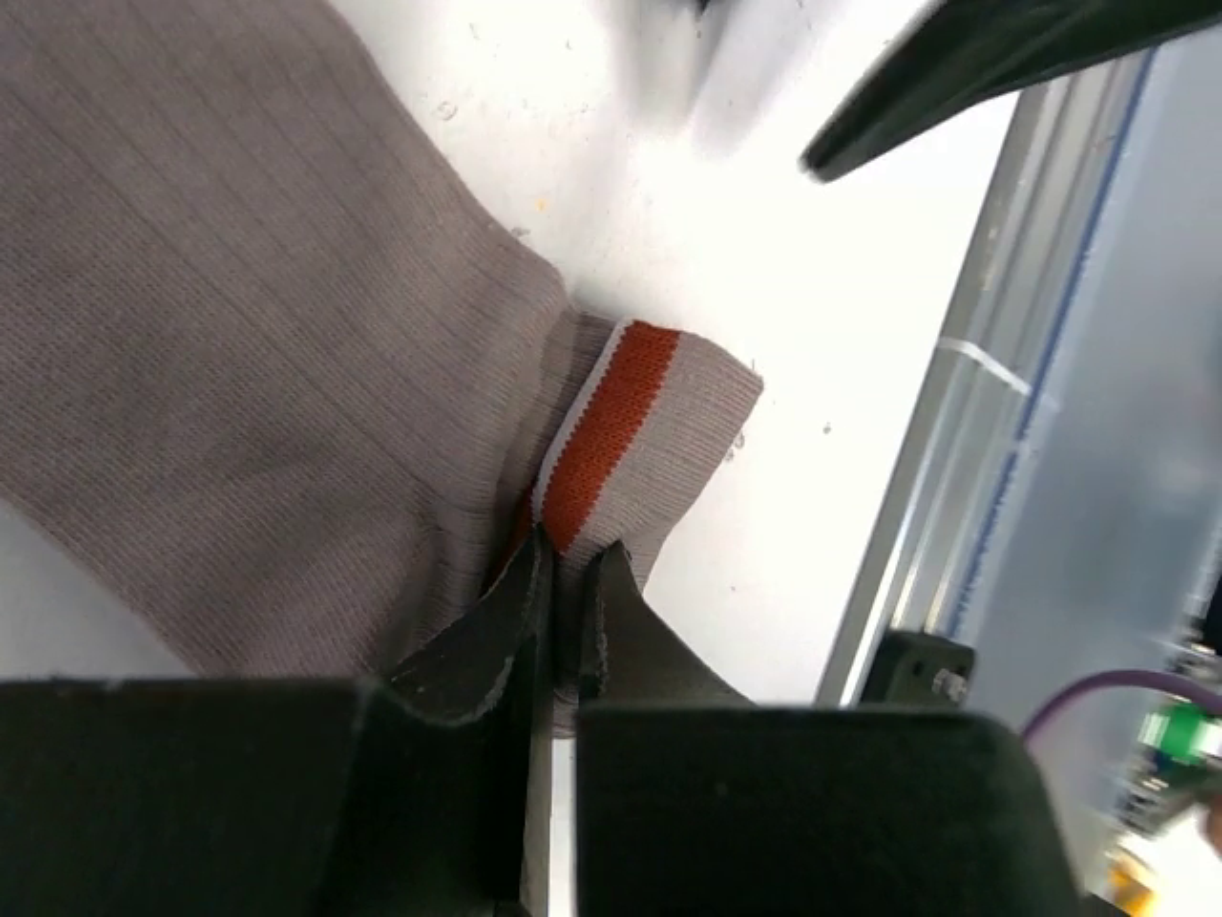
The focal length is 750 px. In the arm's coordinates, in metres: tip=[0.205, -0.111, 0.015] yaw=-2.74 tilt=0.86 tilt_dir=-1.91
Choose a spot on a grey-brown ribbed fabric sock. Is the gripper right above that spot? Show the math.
Grey-brown ribbed fabric sock: pixel (230, 344)
Spot straight below the gripper: (545, 533)
Offset right in the image ≈ -0.056 m
Offset up in the image ≈ 0.044 m
Image right, in the arm's axes = (cos(yaw), sin(yaw)) = (cos(-2.74), sin(-2.74)) = (-0.920, -0.391)
Image up, in the arm's axes = (-sin(yaw), cos(yaw)) = (0.391, -0.920)
Move = offset right × image right + offset up × image up = -0.056 × (-0.920, -0.391) + 0.044 × (0.391, -0.920) = (0.069, -0.019) m
Target = tip + move = (0.205, -0.111) + (0.069, -0.019) = (0.274, -0.130) m
Length of the move = √(0.069² + (-0.019)²) = 0.072 m
Lined up (within 0.02 m)? 0.072 ≥ 0.02, so no
